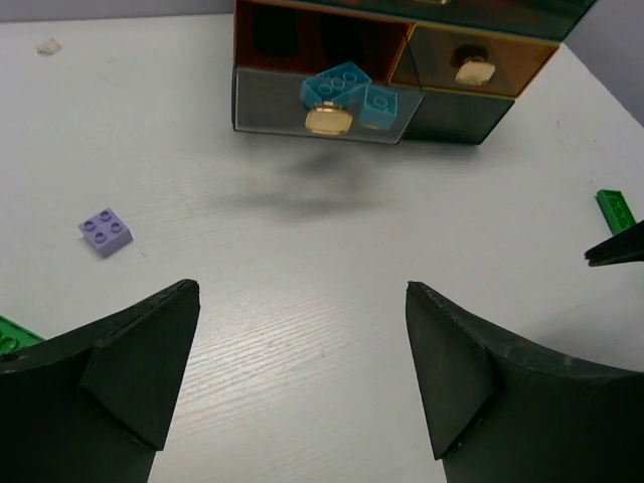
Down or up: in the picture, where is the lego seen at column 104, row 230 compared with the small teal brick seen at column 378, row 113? down
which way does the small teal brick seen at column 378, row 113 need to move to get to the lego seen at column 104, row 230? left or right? left
